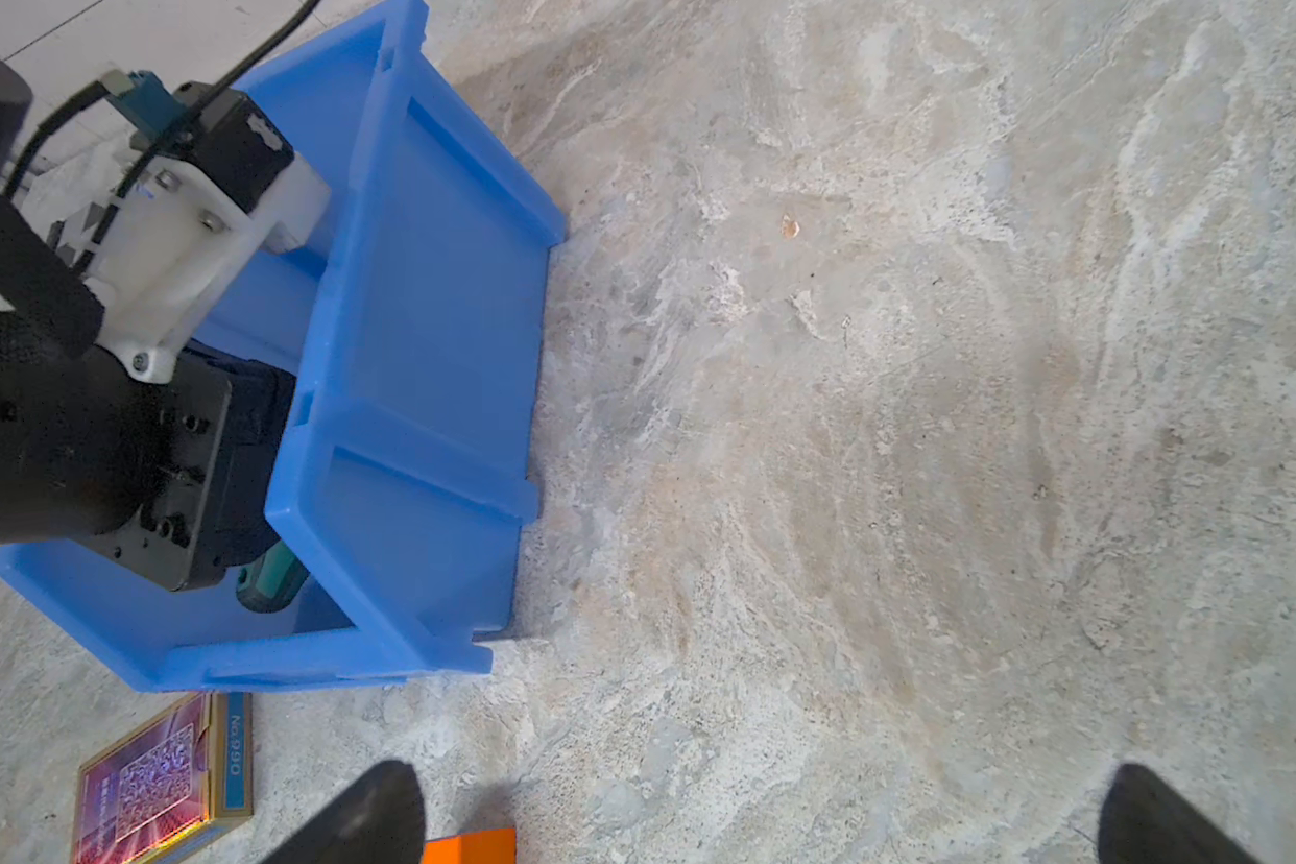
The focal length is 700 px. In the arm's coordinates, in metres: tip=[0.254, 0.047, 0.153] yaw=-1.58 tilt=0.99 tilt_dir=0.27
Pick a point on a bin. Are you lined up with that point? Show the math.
Bin: pixel (431, 335)
Going straight down, the gripper lands at: (931, 774)
Offset right in the picture ≈ -0.160 m
Offset up in the picture ≈ 0.143 m
Picture right, in the arm's axes = (cos(yaw), sin(yaw)) = (cos(-1.58), sin(-1.58)) = (-0.009, -1.000)
Picture up, in the arm's axes = (-sin(yaw), cos(yaw)) = (1.000, -0.009)
Move = offset right × picture right + offset up × picture up = -0.160 × (-0.009, -1.000) + 0.143 × (1.000, -0.009) = (0.144, 0.159) m
Goal = tip + move = (0.254, 0.047) + (0.144, 0.159) = (0.398, 0.206) m
Length of the move = √(0.144² + 0.159²) = 0.215 m
Lined up (within 0.02 m)? 0.215 ≥ 0.02, so no
